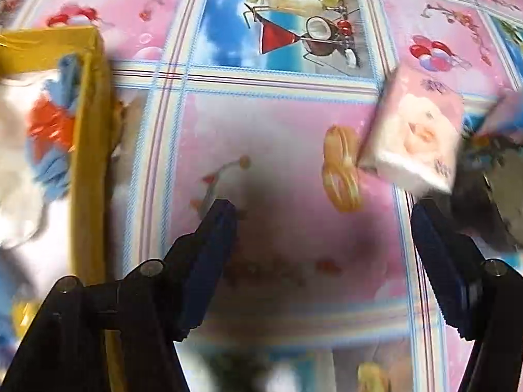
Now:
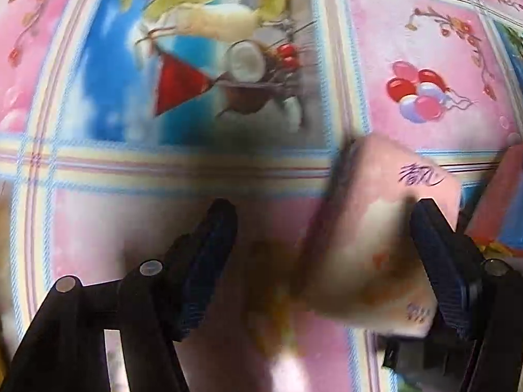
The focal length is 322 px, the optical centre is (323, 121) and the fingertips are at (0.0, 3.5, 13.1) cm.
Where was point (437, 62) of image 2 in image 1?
[445, 38]
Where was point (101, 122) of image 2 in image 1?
[223, 55]
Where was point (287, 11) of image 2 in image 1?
[341, 1]
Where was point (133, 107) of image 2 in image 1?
[246, 48]
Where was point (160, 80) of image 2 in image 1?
[263, 34]
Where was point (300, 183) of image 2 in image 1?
[359, 96]
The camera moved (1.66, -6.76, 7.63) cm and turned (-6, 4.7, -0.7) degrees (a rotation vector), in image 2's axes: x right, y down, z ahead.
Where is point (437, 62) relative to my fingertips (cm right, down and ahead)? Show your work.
Match in image 1: (445, 38)
Lens distortion: too large to triangulate
Depth by eye ≈ 20.7 cm
Right of the camera ≈ 7.8 cm
Down from the camera ≈ -4.0 cm
From the fingertips = (right, down, depth) - fingertips = (7.8, -4.0, 20.7) - (0.0, 3.5, 13.1) = (7.8, -7.5, 7.6) cm
Between the fingers? no
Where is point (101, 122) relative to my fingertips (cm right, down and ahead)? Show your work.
Match in image 1: (223, 55)
Lens distortion: significant, but it mostly cancels in the depth
Without the rotation = (223, 55) rotated by (6, -4.7, 0.7) degrees = (191, 15)
Parallax in y = 15 - 122 = -107 px
Pixels from centre = 15 - 121 = -106 px
Depth = (focal length · move down - pixels from centre · move ahead) / parallax = (322 · (-6.76) - (-106) · 7.63) / (-107) = (-2176.72 - (-808.78)) / (-107) = -1367.94 / (-107) = 12.8 cm
Right of the camera ≈ -10.7 cm
Down from the camera ≈ 0.0 cm
From the fingertips = (right, down, depth) - fingertips = (-10.7, 0.0, 12.8) - (0.0, 3.5, 13.1) = (-10.7, -3.5, -0.3) cm
Between the fingers? no
